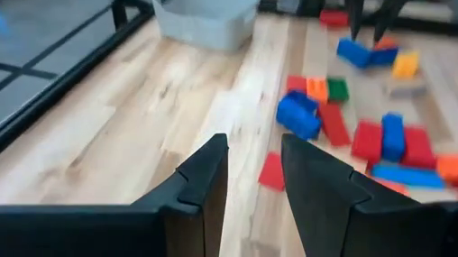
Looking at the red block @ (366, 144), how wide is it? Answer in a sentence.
The physical width of the red block @ (366, 144) comes out to 34 mm.
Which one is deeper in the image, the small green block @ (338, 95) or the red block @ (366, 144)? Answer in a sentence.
Of the two, the red block @ (366, 144) and the small green block @ (338, 95), the farther is the small green block.
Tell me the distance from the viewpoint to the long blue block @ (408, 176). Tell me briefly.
The long blue block @ (408, 176) sits 341 mm from the camera.
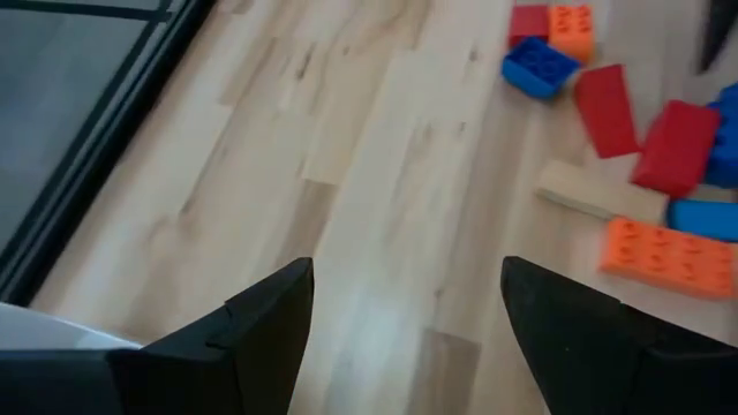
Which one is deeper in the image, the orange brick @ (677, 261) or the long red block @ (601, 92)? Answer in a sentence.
Of the two, the long red block @ (601, 92) and the orange brick @ (677, 261), the farther is the long red block.
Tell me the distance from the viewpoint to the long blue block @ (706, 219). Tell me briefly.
The long blue block @ (706, 219) sits 227 mm from the camera.
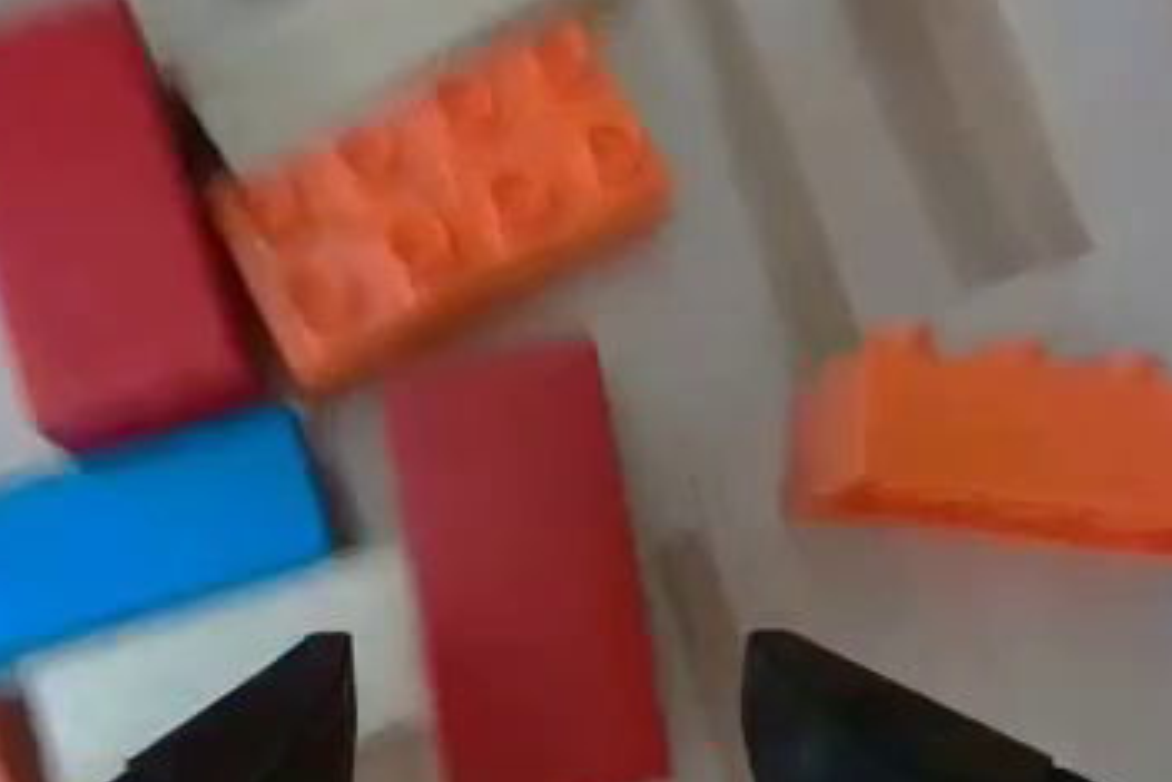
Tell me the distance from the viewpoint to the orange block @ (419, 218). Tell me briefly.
The orange block @ (419, 218) sits 158 mm from the camera.
